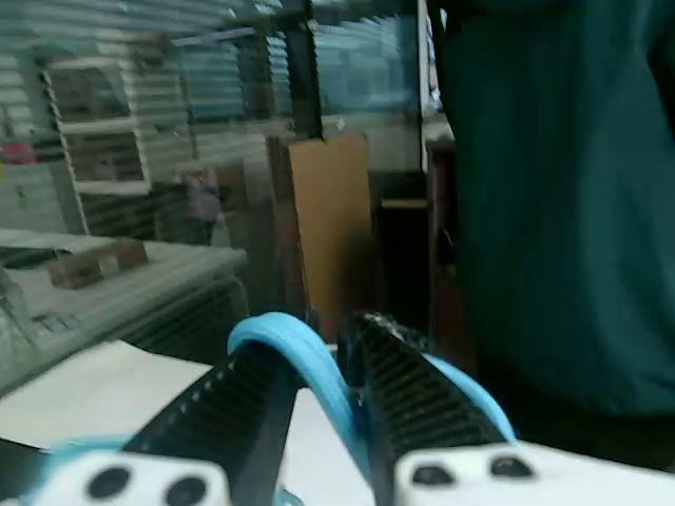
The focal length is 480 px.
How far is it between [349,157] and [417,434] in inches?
57.82

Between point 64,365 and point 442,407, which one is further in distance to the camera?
point 64,365

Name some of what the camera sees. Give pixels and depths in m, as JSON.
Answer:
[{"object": "strap", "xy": [264, 326], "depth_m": 0.117}]

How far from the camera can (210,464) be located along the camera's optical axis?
0.257ft

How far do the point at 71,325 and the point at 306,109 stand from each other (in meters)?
0.820

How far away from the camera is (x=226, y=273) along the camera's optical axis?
3.808 feet

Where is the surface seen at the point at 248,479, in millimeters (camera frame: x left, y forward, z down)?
(14, 82, 40)

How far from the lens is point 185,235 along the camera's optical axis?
105.2 cm

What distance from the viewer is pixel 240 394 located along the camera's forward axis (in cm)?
9.8

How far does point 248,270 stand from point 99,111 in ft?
1.691

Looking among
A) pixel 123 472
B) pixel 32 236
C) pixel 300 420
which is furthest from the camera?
pixel 32 236

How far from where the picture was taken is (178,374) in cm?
68.1

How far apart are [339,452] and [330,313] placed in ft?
3.116

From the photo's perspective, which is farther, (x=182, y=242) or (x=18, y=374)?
(x=182, y=242)

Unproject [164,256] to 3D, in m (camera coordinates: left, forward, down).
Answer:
(0.354, 1.009, 0.022)

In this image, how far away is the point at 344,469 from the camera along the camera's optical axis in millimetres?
476

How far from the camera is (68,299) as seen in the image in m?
0.832

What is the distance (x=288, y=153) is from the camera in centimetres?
122.4
